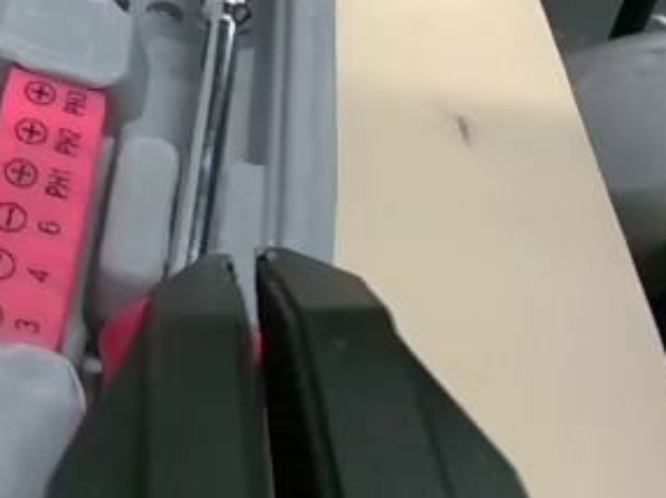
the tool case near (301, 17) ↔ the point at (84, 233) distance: 57 mm.
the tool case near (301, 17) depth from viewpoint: 154 mm.
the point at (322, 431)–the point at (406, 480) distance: 7 mm.
